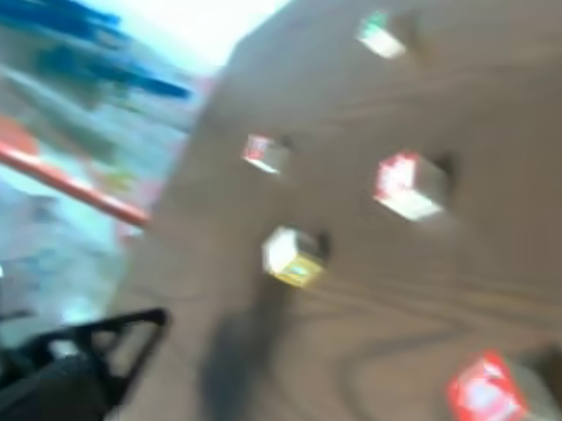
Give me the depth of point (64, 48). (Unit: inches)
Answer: 47.6 inches
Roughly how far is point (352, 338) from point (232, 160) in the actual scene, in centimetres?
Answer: 42.9 centimetres
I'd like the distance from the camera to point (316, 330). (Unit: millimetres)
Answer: 393 millimetres
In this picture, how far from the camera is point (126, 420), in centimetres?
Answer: 63.2 centimetres
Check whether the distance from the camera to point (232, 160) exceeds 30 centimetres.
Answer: yes
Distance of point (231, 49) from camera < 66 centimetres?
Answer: no
